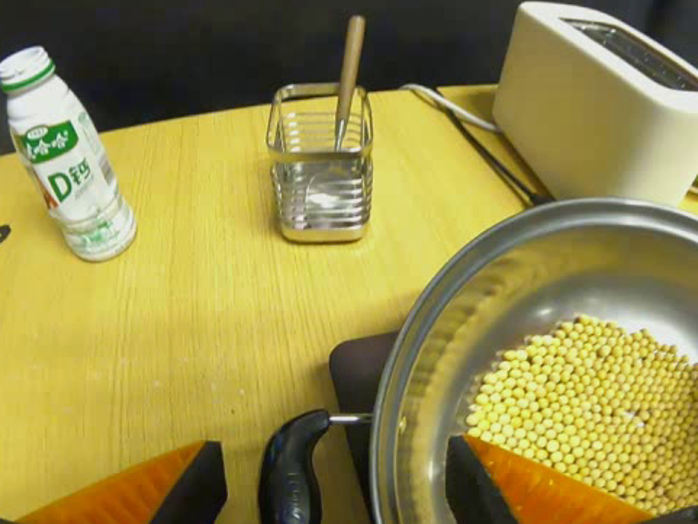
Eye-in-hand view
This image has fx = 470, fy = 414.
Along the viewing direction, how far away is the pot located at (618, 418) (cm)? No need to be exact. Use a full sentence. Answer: The range from the camera to the pot located at (618, 418) is 21 cm.
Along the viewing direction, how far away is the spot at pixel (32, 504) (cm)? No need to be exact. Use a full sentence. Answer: The range from the camera to the spot at pixel (32, 504) is 22 cm.
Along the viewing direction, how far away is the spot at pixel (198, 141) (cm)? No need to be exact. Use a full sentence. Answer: The range from the camera to the spot at pixel (198, 141) is 47 cm.
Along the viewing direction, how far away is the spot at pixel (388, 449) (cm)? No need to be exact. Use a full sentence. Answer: The range from the camera to the spot at pixel (388, 449) is 14 cm.
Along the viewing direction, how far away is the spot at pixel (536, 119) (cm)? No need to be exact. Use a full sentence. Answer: The range from the camera to the spot at pixel (536, 119) is 40 cm.
